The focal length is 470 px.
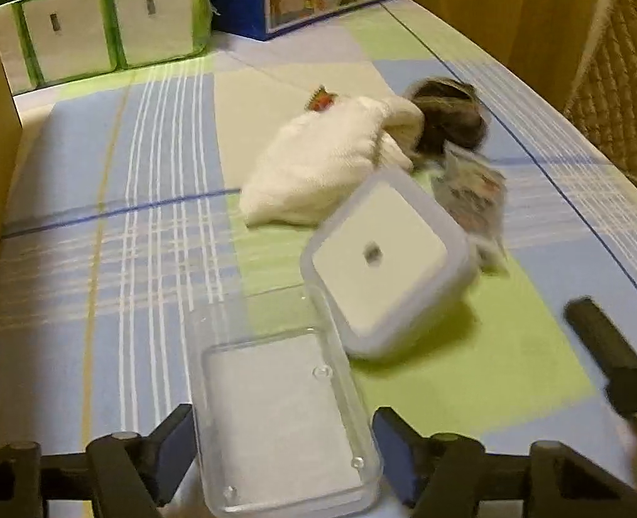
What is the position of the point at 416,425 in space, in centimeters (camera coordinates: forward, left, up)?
(17.5, -4.0, -6.5)

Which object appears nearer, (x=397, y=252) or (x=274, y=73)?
(x=397, y=252)

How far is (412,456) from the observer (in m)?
0.10

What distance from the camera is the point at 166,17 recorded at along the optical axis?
37.3 cm

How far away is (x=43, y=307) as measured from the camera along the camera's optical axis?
0.21m

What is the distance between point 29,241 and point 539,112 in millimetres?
409

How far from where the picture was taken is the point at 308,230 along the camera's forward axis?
251mm

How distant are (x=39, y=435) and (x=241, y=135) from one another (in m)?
0.23

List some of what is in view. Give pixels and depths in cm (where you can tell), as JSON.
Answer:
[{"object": "white cloth", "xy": [331, 161], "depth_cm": 22.6}, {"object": "white square box", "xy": [387, 264], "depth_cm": 18.0}, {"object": "clear case", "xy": [287, 425]}, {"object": "table", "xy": [149, 255], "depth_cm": 23.3}, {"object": "packet", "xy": [475, 198], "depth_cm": 24.4}]

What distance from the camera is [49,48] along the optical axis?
1.165 feet

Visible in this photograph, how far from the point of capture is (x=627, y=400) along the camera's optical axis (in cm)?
16.7

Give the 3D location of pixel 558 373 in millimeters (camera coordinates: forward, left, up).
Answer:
(193, -112, -51)

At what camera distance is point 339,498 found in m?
0.15

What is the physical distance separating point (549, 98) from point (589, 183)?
705mm

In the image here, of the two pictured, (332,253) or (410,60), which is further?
(410,60)

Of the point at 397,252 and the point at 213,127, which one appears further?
the point at 213,127

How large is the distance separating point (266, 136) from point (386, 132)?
100mm

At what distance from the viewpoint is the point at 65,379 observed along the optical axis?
17.9 centimetres
